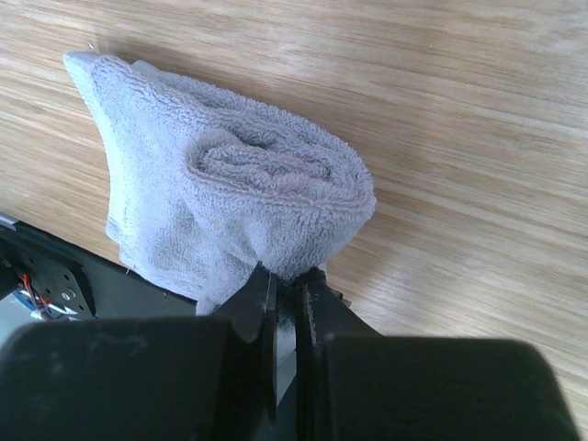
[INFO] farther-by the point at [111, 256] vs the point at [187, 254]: 7.4 cm
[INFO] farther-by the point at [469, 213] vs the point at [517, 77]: 2.9 cm
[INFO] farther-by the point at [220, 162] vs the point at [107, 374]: 9.6 cm
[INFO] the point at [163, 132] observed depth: 14.4 cm
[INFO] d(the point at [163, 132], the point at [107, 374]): 12.9 cm
